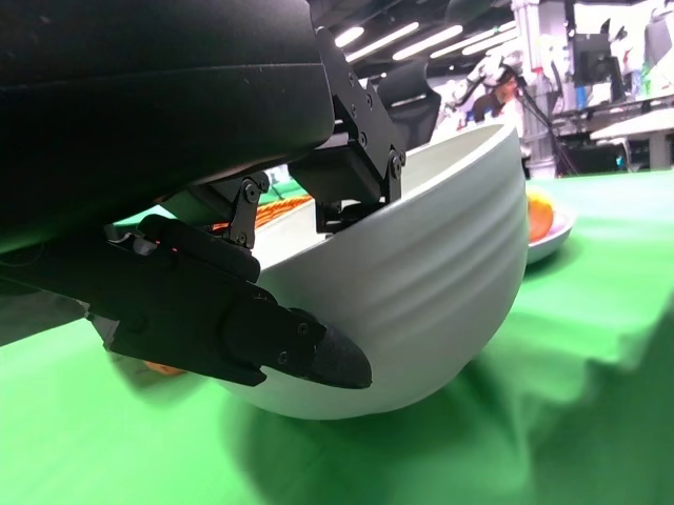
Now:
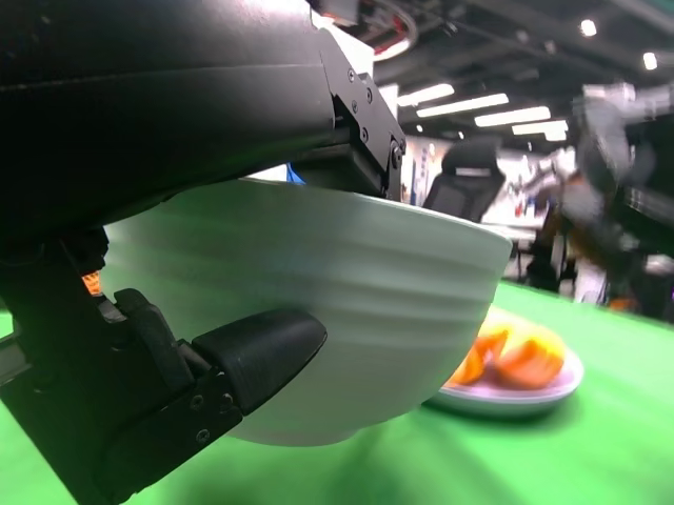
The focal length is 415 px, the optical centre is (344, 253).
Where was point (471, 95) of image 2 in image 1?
[383, 31]
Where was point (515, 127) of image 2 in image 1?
[433, 53]
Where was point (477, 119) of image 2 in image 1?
[395, 54]
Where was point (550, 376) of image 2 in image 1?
[547, 223]
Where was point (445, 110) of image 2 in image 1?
[363, 52]
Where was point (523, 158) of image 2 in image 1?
[450, 78]
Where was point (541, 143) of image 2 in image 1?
[461, 62]
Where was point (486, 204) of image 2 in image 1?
[429, 129]
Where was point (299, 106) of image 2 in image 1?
moved
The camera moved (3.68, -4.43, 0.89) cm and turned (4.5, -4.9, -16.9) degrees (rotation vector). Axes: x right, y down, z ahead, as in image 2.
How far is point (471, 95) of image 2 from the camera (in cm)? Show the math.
Same point in image 1: (383, 31)
Lens distortion: small
Without the rotation = (383, 31) rotated by (-4.5, 4.9, 16.9) degrees = (474, 93)
Parallax in x = 474 - 471 = 3 px, too small to triangulate
Estimated depth ≈ 531.0 cm
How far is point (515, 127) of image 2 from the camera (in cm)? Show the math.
Same point in image 1: (433, 53)
Lens distortion: small
Without the rotation = (433, 53) rotated by (-4.5, 4.9, 16.9) degrees = (517, 126)
Parallax in x = 517 - 515 = 2 px, too small to triangulate
Estimated depth ≈ 513.8 cm
